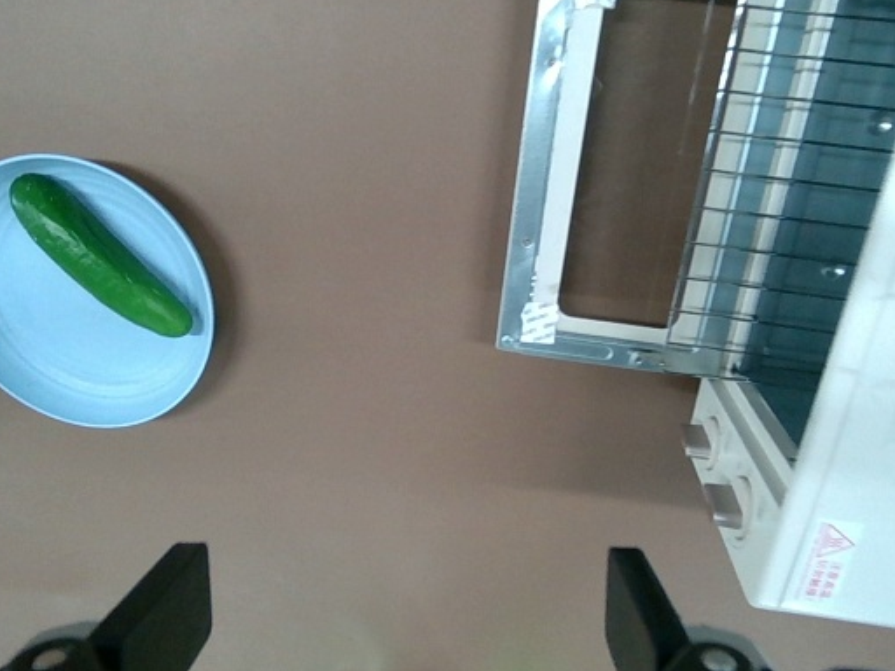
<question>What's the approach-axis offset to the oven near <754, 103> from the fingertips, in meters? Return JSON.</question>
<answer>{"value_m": 0.295}</answer>
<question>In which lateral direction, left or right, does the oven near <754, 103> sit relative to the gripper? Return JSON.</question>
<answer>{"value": "right"}</answer>
